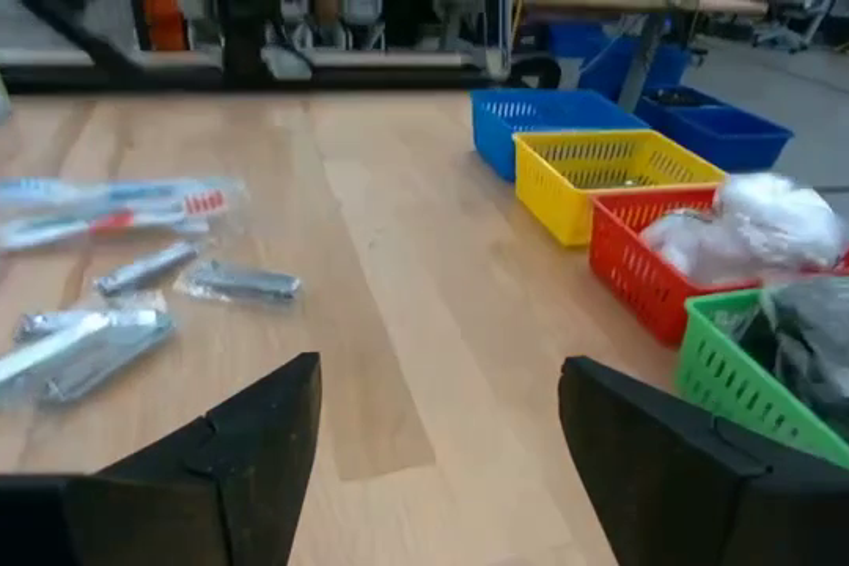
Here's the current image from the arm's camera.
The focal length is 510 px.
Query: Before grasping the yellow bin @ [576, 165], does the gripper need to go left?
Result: no
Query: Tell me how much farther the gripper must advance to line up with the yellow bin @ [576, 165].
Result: 15.3 in
